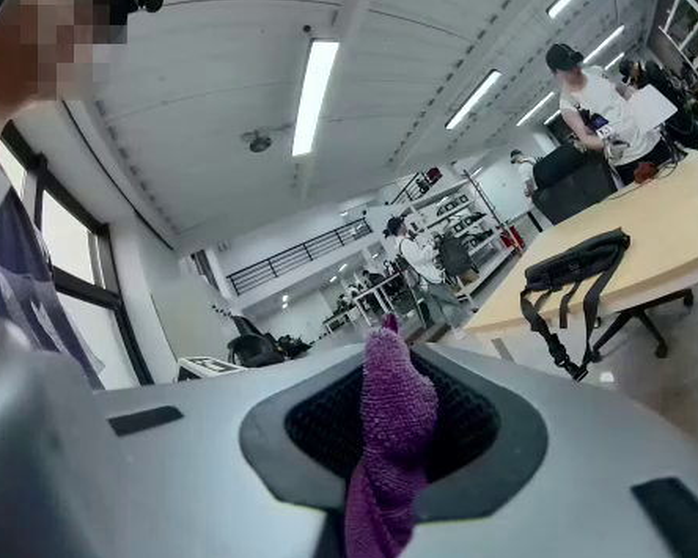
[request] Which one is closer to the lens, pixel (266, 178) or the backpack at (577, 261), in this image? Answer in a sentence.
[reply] Between the backpack at (577, 261) and pixel (266, 178), the nearer to the camera turns out to be the backpack at (577, 261).
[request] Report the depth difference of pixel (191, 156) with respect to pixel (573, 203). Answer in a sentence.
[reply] The additional distance from the camera to pixel (191, 156), beyond pixel (573, 203), is 3.4 feet.
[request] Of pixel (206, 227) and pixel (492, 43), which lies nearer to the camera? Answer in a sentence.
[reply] Looking at pixel (206, 227) and pixel (492, 43), what sits nearer the lens is pixel (492, 43).
